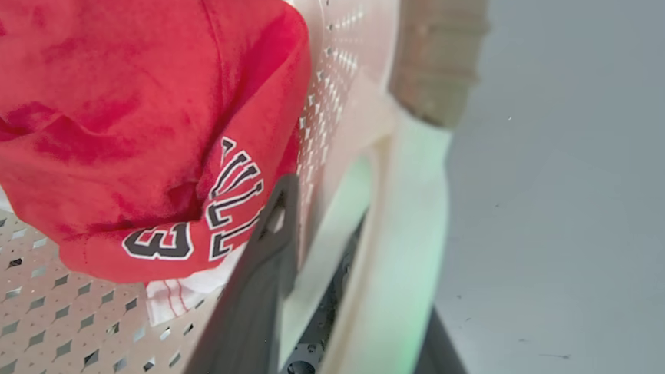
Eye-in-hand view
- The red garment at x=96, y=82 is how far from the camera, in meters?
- About 0.112 m.
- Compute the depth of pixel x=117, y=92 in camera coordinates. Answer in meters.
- About 0.115 m.
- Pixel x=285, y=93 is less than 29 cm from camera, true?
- Yes.
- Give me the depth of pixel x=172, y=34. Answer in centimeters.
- About 11.3 cm.
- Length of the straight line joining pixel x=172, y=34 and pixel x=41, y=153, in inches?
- About 2.2 in.
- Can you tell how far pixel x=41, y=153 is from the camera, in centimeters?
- About 11.4 cm.
